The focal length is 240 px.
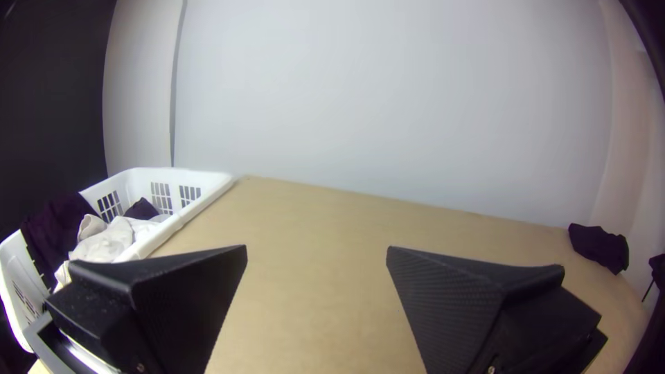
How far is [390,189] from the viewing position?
2.182 ft

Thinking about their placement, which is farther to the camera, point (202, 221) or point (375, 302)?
point (202, 221)

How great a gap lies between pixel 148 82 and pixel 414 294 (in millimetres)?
1027

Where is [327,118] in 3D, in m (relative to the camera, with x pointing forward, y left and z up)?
(0.630, -0.033, 0.201)

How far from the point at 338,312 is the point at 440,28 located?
703 mm

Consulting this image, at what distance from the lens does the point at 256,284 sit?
257mm

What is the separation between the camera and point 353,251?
34.1 cm

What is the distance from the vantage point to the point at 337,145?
65.1 centimetres

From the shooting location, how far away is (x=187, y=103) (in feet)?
2.268

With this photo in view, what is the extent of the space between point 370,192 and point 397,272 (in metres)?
0.594

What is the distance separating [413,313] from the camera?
0.082 meters

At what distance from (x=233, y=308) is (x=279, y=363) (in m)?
0.079

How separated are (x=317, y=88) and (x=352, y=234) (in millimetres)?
416

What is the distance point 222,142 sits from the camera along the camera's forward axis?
0.715 meters

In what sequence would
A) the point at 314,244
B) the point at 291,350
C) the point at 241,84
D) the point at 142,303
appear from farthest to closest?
the point at 241,84
the point at 314,244
the point at 291,350
the point at 142,303

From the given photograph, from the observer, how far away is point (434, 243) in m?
0.378

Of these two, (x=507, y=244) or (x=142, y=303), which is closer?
(x=142, y=303)

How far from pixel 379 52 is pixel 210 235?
581mm

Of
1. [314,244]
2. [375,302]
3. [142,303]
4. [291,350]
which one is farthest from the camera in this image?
[314,244]

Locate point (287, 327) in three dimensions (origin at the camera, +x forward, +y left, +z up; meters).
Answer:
(0.207, 0.027, -0.133)

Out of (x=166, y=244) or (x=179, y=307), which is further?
(x=166, y=244)

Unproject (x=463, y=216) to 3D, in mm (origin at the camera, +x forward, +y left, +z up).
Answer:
(496, -358, -60)

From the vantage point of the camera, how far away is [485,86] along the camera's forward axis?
50.2cm
